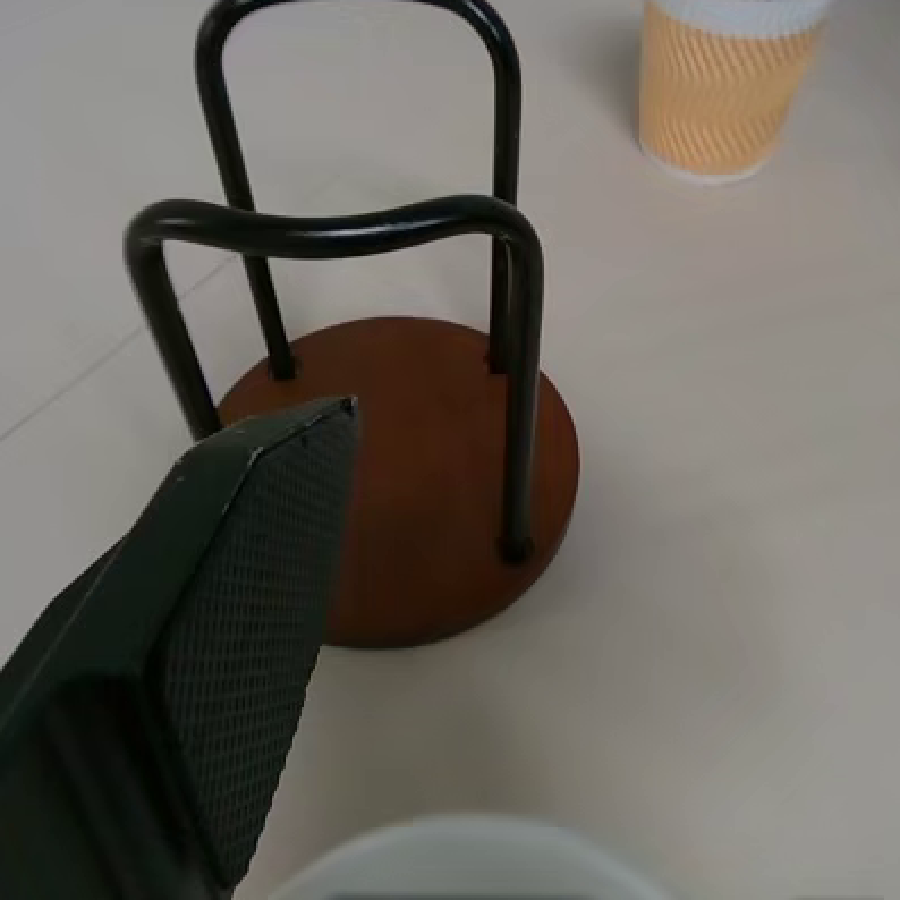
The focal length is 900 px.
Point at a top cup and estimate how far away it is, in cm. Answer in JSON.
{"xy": [746, 10], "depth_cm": 29.0}
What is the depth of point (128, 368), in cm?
28.1
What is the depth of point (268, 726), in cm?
7.6
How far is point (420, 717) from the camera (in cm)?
21.4
